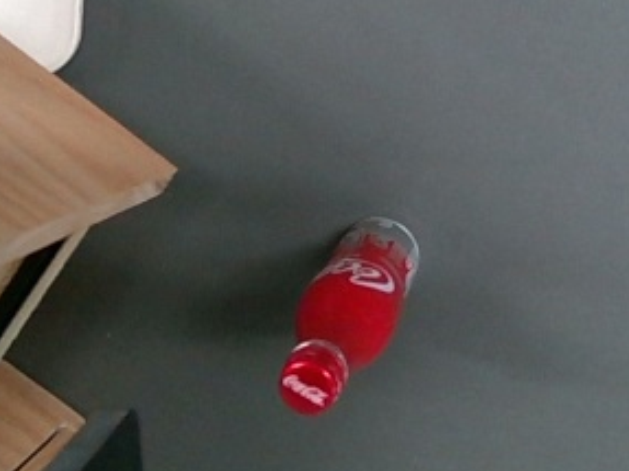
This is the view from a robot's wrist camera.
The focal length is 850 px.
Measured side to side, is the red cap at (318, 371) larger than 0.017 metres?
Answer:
Yes
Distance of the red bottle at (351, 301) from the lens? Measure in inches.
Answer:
17.2 inches
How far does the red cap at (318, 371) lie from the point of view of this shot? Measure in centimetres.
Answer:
38.9 centimetres
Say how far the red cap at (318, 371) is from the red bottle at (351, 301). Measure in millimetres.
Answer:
55 millimetres
